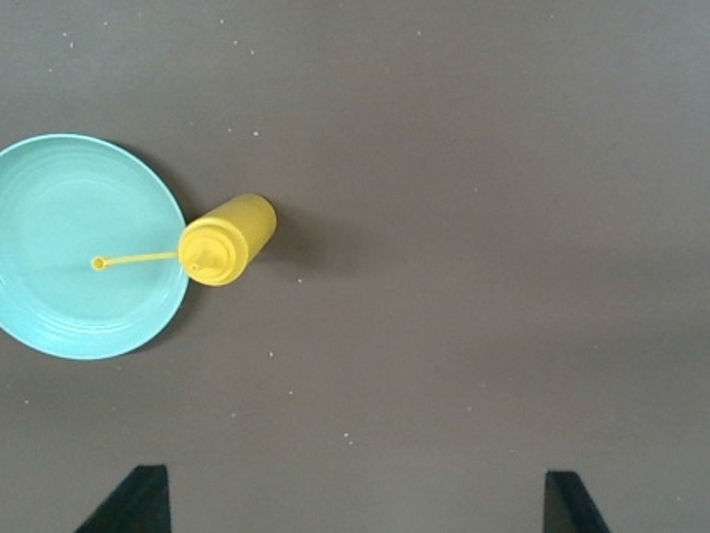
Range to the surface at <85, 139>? 0.545 m.
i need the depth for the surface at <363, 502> 0.638 m.
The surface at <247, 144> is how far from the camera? 0.563 m.
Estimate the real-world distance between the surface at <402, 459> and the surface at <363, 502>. 0.061 m.
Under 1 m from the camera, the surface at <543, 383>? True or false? True.
